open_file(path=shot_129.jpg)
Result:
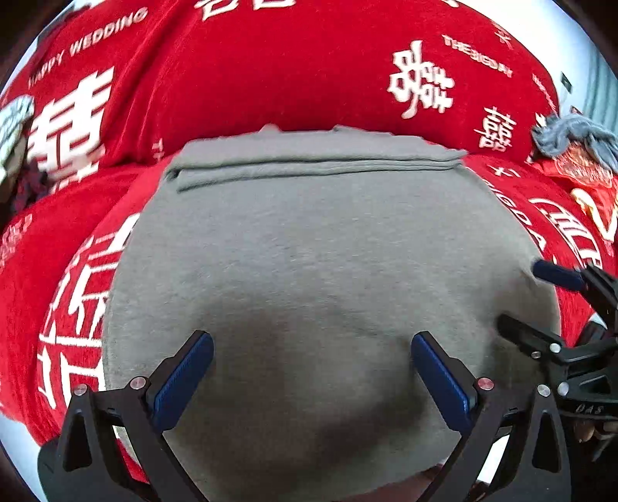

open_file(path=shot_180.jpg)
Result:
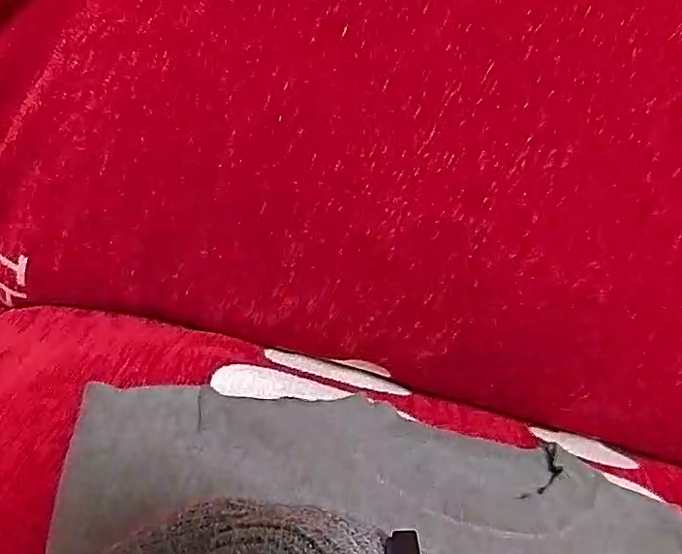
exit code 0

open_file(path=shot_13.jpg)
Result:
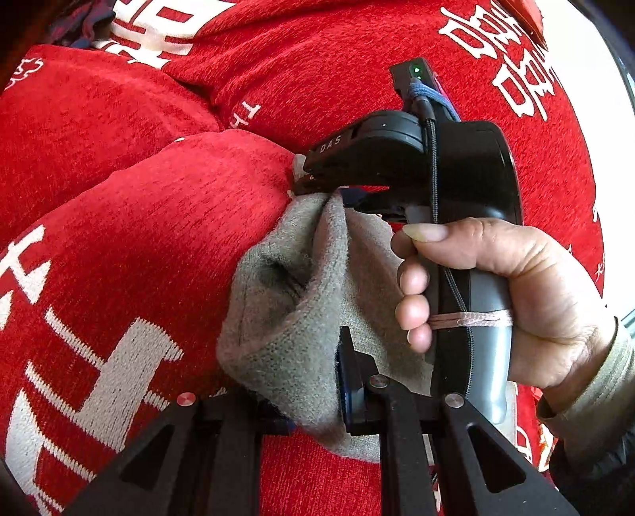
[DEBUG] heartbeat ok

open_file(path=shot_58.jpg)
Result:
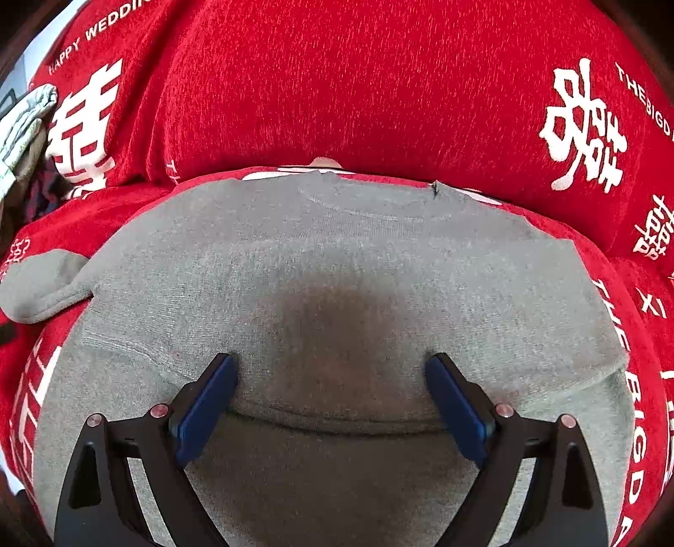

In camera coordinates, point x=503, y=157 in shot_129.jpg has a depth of 53 centimetres.
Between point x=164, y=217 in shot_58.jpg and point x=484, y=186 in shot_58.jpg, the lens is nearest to point x=164, y=217 in shot_58.jpg.
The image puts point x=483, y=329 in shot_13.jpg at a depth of 8 centimetres.
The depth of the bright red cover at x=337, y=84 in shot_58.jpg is 20 centimetres.
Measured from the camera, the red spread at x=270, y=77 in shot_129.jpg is 34 centimetres away.
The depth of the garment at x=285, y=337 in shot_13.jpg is 8 centimetres.
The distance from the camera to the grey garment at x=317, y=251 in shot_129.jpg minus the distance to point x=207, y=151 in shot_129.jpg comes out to -10 centimetres.
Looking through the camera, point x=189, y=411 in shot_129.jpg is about 9 centimetres away.
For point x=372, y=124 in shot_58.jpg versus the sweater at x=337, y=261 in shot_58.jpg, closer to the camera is the sweater at x=337, y=261 in shot_58.jpg.
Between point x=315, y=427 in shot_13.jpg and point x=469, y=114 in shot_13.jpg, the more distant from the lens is point x=469, y=114 in shot_13.jpg.
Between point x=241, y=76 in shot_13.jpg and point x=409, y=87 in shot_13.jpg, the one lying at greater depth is point x=241, y=76 in shot_13.jpg.
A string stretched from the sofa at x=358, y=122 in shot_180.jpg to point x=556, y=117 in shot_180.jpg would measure 11 centimetres.
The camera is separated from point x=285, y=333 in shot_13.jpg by 8 centimetres.
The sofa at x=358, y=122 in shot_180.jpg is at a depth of 31 centimetres.
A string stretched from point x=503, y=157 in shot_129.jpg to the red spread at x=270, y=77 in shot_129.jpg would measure 72 centimetres.
